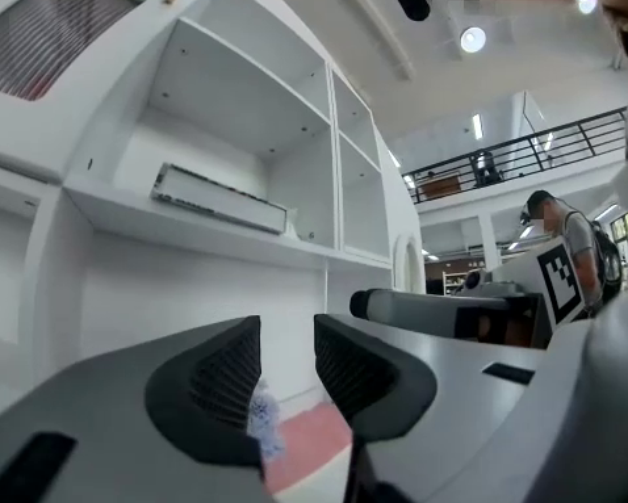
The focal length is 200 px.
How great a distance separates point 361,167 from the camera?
1.956ft

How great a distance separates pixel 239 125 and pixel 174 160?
0.592 ft

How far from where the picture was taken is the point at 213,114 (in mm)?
350

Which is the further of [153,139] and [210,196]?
[153,139]

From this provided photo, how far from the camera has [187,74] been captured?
0.767 feet

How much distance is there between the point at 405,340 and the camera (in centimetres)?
7.3

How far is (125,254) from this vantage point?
0.891ft

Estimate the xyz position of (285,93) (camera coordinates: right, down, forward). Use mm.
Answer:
(-48, -314, 318)

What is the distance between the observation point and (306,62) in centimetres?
46.1

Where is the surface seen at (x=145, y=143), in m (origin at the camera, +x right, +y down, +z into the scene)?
(-0.358, -0.223, 0.290)

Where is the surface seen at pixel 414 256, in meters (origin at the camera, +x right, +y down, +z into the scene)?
(0.842, 0.059, 1.623)

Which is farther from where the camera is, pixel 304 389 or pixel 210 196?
pixel 304 389

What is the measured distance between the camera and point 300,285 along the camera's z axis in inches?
24.97

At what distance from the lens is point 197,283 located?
0.39m

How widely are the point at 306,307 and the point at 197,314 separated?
1.164ft

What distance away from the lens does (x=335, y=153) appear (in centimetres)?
41.3

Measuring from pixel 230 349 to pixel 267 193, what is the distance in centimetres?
52.5

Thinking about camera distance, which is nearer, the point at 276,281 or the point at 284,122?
the point at 284,122

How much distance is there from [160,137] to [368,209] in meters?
0.63

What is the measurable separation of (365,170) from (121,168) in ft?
2.18

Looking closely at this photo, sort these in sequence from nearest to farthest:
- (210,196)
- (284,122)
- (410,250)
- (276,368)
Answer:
(210,196), (284,122), (276,368), (410,250)

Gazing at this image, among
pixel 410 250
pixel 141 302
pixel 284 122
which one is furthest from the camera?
pixel 410 250

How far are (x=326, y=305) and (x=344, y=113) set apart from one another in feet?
2.44
